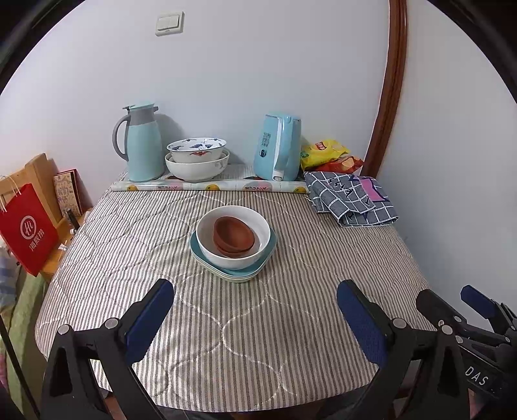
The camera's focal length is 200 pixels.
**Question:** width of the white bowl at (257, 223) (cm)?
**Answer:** 12.1

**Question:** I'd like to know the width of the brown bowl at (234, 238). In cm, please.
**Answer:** 7.3

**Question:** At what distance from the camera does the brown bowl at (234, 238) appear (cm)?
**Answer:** 33.7

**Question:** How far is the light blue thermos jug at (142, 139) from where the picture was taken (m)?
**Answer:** 0.469

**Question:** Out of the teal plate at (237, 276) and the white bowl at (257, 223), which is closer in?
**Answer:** teal plate

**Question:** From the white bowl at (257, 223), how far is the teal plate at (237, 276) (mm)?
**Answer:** 103

